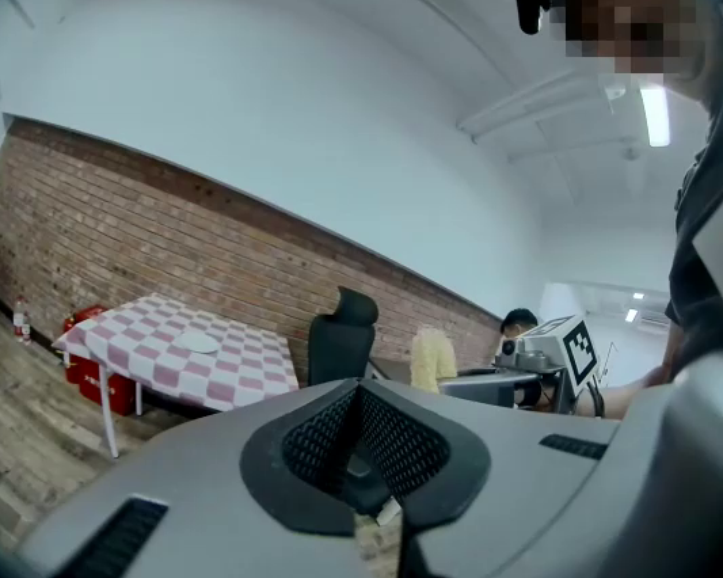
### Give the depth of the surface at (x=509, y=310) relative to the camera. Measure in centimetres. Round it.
Approximately 198 cm.

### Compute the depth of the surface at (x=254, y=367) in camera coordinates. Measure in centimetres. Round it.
Roughly 72 cm.

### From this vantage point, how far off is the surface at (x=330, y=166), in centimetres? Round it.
Around 102 cm.

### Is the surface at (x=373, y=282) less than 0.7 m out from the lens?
No.

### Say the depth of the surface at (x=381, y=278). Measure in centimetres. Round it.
The depth is 141 cm.

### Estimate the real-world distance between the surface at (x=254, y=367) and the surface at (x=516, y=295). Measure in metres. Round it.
Estimated: 2.52 m.

